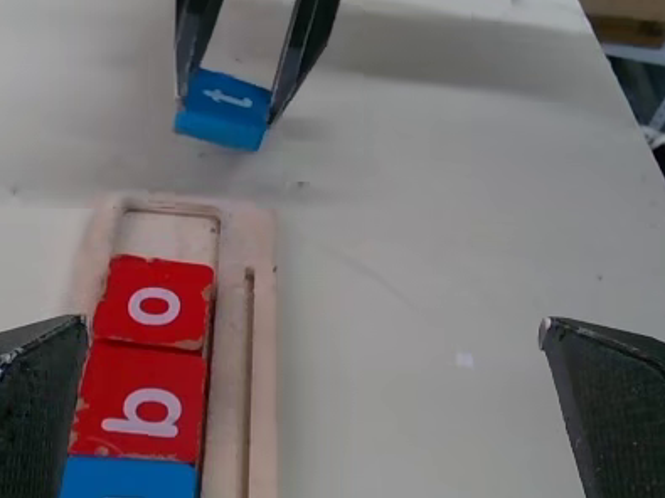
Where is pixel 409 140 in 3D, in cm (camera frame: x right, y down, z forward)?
(3.0, -4.2, 27.0)

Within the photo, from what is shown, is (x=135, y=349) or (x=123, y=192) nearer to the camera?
(x=135, y=349)

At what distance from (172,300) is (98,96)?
116 millimetres

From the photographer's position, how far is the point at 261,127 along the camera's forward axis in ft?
0.811

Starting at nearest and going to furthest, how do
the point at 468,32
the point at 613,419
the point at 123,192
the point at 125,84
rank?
1. the point at 613,419
2. the point at 123,192
3. the point at 125,84
4. the point at 468,32

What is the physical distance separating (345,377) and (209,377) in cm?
3.8

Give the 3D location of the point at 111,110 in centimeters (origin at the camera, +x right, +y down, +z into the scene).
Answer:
(-8.6, -5.4, 25.4)

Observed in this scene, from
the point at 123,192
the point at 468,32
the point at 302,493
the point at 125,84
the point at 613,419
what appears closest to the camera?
the point at 613,419

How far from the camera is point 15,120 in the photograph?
0.789ft

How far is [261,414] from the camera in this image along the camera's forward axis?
0.545ft

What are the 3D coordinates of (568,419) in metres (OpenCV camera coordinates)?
(0.034, 0.025, 0.099)

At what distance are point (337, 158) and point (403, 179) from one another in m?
0.025

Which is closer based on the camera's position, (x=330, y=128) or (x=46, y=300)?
(x=46, y=300)

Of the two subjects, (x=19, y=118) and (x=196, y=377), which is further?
(x=19, y=118)

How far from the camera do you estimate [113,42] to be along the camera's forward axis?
0.943 ft

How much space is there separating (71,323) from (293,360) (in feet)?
0.321

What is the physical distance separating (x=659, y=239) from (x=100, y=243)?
200 mm

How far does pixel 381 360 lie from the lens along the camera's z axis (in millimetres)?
193

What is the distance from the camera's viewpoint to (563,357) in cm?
10.0

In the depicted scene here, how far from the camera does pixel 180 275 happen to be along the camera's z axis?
192mm

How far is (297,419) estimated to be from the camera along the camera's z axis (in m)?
0.172

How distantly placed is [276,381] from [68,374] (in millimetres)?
93

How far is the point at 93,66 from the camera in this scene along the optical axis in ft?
0.895
